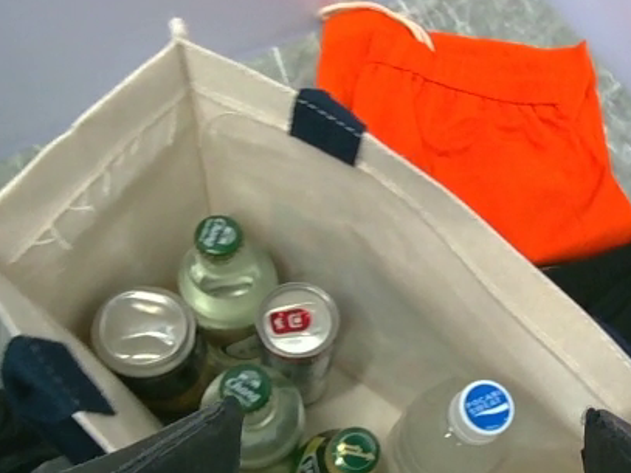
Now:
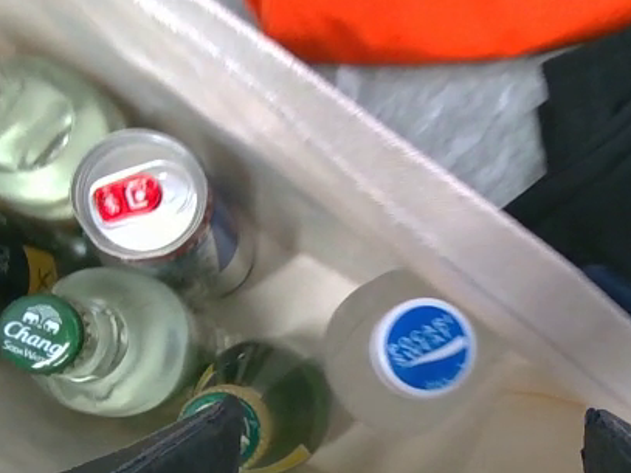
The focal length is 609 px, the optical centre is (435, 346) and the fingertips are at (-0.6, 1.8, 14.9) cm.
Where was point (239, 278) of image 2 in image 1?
[317, 396]
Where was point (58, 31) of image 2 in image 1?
[269, 219]
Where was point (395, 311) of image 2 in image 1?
[467, 387]
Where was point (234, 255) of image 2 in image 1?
[325, 375]
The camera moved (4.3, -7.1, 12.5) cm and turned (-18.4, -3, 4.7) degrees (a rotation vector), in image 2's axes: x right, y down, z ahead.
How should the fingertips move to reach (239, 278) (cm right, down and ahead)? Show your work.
Same point in image 1: (317, 396)
Lens distortion: small
Without the rotation = (317, 396) rotated by (18.4, 3, -4.7) degrees = (344, 207)
Shift in x = 344 - 239 = 105 px
Pixels from centre = 344 - 435 = -91 px
Depth = (focal length · move right - pixels from centre · move ahead) / shift = (609 · 4.3 - (-91) · 12.5) / 105 = (2618.7 - (-1137.5)) / 105 = 3756.2 / 105 = 35.8 cm
Right of the camera = (x - centre x) · depth / focal length = (239 - 435) · 35.8 / 609 = -11.5 cm
Down from the camera = (y - centre y) · depth / focal length = (278 - 346) · 35.8 / 609 = -4.0 cm
From the fingertips = (right, down, depth) - fingertips = (-11.5, -4.0, 35.8) - (-0.6, 1.8, 14.9) = (-10.9, -5.8, 20.9) cm
Between the fingers? no
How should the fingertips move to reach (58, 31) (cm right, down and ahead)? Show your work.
Same point in image 1: (269, 219)
Lens distortion: small
Without the rotation = (269, 219) rotated by (18.4, 3, -4.7) degrees = (265, 11)
Shift in x = 265 - 58 = 207 px
Pixels from centre = 265 - 435 = -170 px
Depth = (focal length · move right - pixels from centre · move ahead) / shift = (609 · 4.3 - (-170) · 12.5) / 207 = (2618.7 - (-2125)) / 207 = 4743.7 / 207 = 22.9 cm
Right of the camera ≈ -14.4 cm
Down from the camera ≈ -12.0 cm
From the fingertips = (right, down, depth) - fingertips = (-14.4, -12.0, 22.9) - (-0.6, 1.8, 14.9) = (-13.8, -13.8, 8.0) cm
Between the fingers? no
